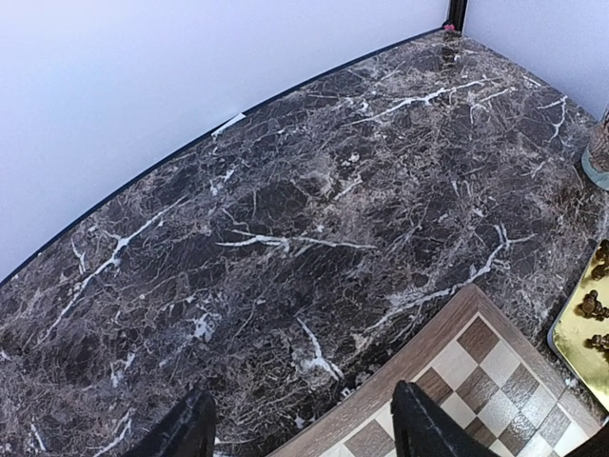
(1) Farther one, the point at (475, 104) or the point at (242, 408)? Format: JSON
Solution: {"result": "point at (475, 104)"}
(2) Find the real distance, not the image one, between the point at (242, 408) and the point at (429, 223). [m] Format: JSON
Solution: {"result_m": 0.266}
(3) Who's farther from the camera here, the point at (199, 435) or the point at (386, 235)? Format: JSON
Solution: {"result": "point at (386, 235)"}
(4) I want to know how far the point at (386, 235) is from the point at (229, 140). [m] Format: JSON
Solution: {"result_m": 0.251}
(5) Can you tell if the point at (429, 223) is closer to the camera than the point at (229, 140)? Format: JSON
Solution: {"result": true}
